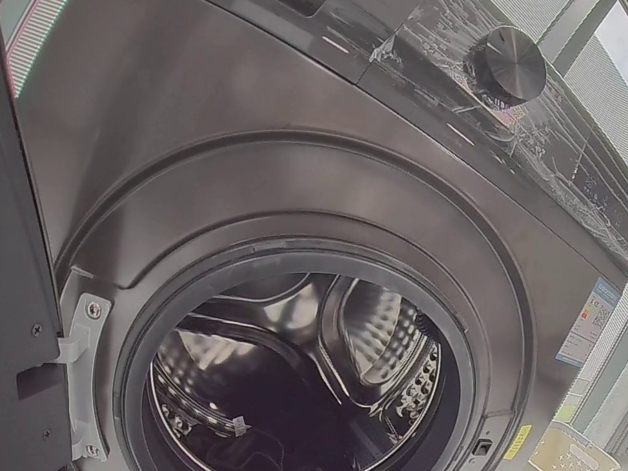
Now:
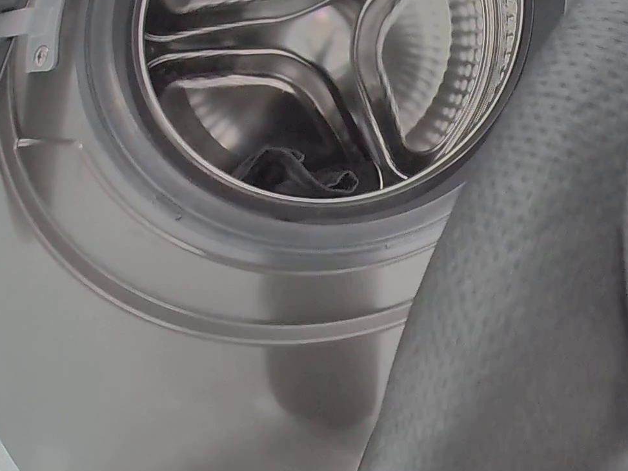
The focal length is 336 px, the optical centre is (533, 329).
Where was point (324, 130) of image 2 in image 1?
[293, 375]
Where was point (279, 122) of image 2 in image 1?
[257, 368]
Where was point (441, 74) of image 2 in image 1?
[391, 320]
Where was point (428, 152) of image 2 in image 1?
[380, 381]
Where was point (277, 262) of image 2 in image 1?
out of view
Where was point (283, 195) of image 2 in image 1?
out of view
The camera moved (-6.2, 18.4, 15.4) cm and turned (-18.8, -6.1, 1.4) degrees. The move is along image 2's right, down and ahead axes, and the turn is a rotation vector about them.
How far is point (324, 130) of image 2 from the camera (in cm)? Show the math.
In image 1: (293, 375)
Lens distortion: too large to triangulate
Depth by eye ≈ 35.7 cm
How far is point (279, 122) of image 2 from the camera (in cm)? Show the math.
In image 1: (257, 368)
Lens distortion: too large to triangulate
Depth by eye ≈ 31.9 cm
